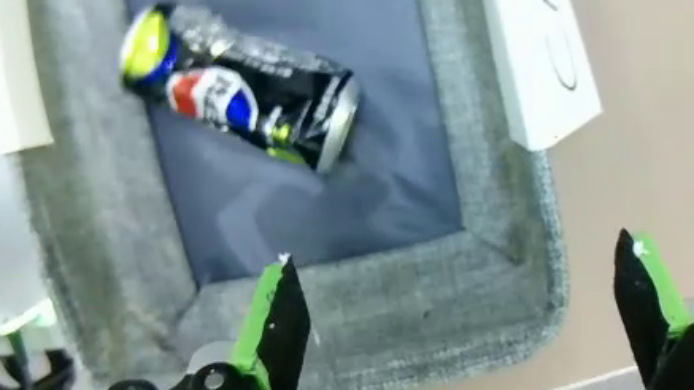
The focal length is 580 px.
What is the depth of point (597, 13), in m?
0.316
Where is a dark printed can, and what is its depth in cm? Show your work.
Position in the image: (288, 100)
Edges: (219, 128), (256, 37)
Apparent size = √((256 − 219)² + (128 − 37)²) = 98 px
Real size ≈ 4.8 cm
Distance = focal length × real size ÷ apparent size = 580 × 4.8 ÷ 98 = 28.4 cm
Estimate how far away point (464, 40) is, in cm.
29.0
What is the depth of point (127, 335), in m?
0.258
